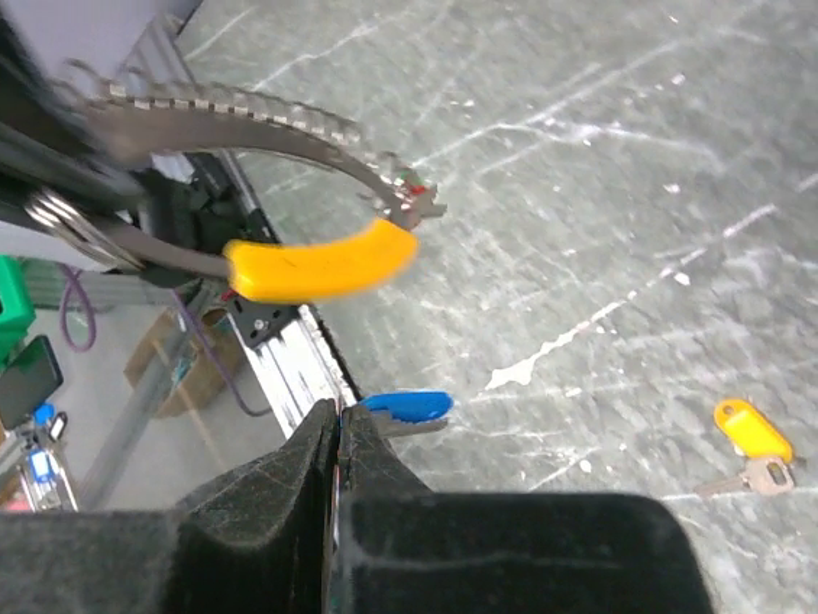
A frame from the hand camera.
Ignore everything else; how wide is the yellow key @ (752, 433) in centimetres? Number only.

2.3

